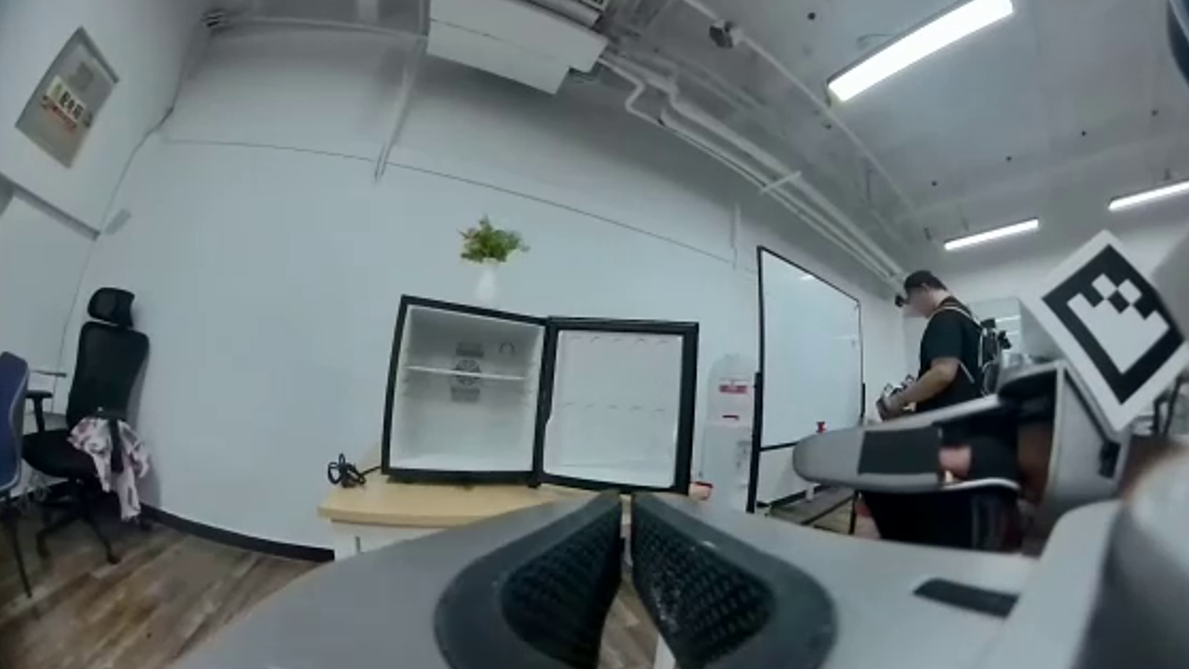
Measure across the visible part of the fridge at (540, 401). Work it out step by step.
Physical span ≈ 47.2 cm
Opposite edges: (533, 481), (548, 318)
Apparent span = √((548 − 533)² + (481 − 318)²) = 164 px
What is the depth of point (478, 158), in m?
1.76
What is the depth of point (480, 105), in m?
1.80
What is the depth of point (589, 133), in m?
2.18
